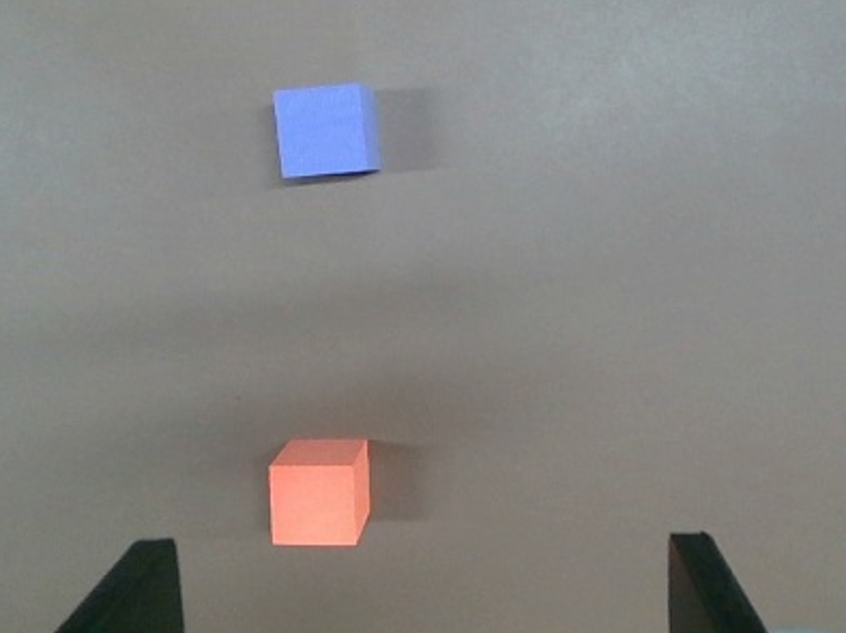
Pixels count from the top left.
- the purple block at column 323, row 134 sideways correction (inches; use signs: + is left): 3.6
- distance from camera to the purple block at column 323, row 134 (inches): 22.2
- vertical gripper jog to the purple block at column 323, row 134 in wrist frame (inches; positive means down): -3.5
